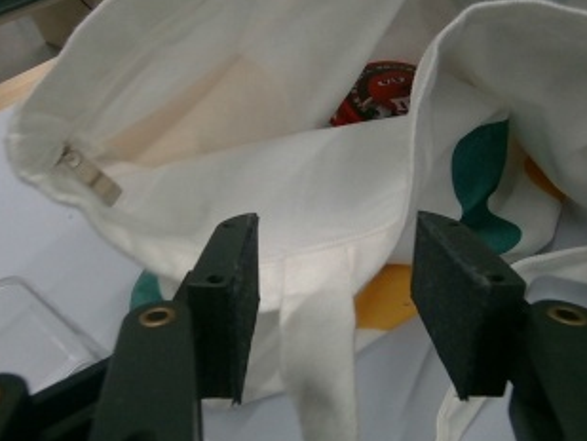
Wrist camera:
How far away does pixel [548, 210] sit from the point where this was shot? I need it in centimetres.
24.7
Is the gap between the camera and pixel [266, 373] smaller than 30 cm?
Yep.
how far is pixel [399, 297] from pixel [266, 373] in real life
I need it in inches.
3.2
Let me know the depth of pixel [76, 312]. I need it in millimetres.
235
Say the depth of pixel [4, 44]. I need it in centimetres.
181.7
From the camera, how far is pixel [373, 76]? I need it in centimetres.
23.7
